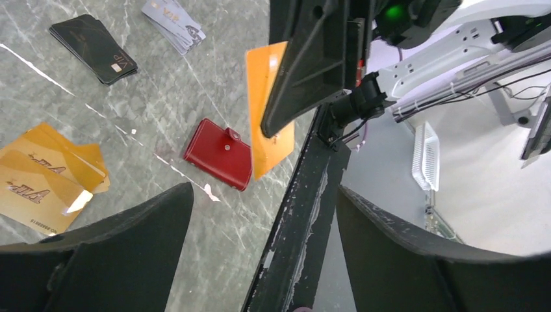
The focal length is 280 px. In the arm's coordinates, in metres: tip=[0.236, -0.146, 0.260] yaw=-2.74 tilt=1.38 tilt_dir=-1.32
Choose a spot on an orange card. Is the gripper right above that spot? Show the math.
Orange card: at (272, 149)
Where the gripper would land: (138, 243)
Offset right in the picture ≈ 0.022 m
Offset up in the picture ≈ 0.041 m
Picture right, in the arm's axes = (cos(yaw), sin(yaw)) = (cos(-2.74), sin(-2.74)) = (-0.920, -0.391)
Picture up, in the arm's axes = (-sin(yaw), cos(yaw)) = (0.391, -0.920)
Move = offset right * picture right + offset up * picture up = 0.022 * (-0.920, -0.391) + 0.041 * (0.391, -0.920) = (-0.004, -0.046) m
Goal = tip + move = (0.236, -0.146) + (-0.004, -0.046) = (0.232, -0.192) m
Length of the move = sqrt((-0.004)^2 + (-0.046)^2) = 0.046 m
Lined up (within 0.02 m)? 0.046 >= 0.02, so no
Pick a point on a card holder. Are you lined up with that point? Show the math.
Card holder: at (217, 151)
Where the gripper would land: (138, 243)
Offset right in the picture ≈ 0.081 m
Offset up in the picture ≈ 0.142 m
Picture right, in the arm's axes = (cos(yaw), sin(yaw)) = (cos(-2.74), sin(-2.74)) = (-0.920, -0.391)
Picture up, in the arm's axes = (-sin(yaw), cos(yaw)) = (0.391, -0.920)
Move = offset right * picture right + offset up * picture up = 0.081 * (-0.920, -0.391) + 0.142 * (0.391, -0.920) = (-0.019, -0.162) m
Goal = tip + move = (0.236, -0.146) + (-0.019, -0.162) = (0.217, -0.308) m
Length of the move = sqrt((-0.019)^2 + (-0.162)^2) = 0.163 m
Lined up (within 0.02 m)? 0.163 >= 0.02, so no
